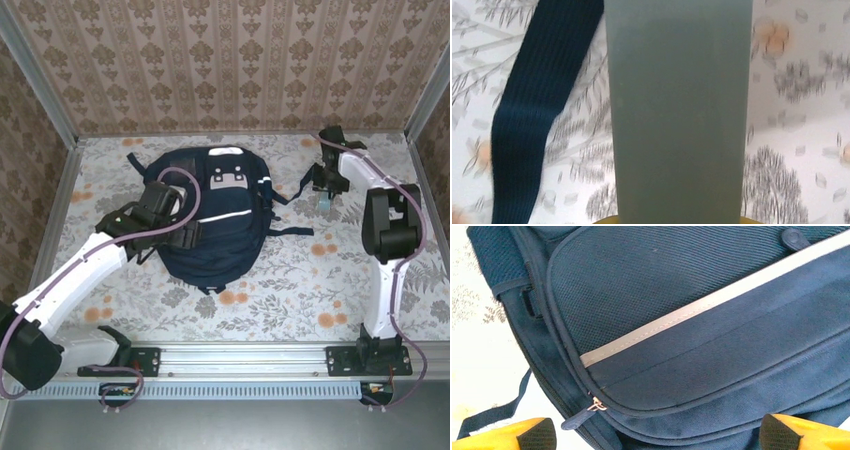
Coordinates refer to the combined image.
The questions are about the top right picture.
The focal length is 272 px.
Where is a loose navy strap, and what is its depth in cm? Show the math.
Pixel: (539, 99)
Opposite edges: (494, 114), (547, 133)
Size in the image = √((547 - 494)² + (133 - 114)²) = 56 px
Physical size ≈ 2.3 cm
Distance = focal length · physical size / size in the image = 272 · 2.3 / 56 = 11.2 cm
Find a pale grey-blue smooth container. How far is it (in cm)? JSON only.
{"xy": [678, 99], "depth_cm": 6.2}
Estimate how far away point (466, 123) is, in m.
0.128
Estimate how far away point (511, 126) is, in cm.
11.4
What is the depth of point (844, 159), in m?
0.129
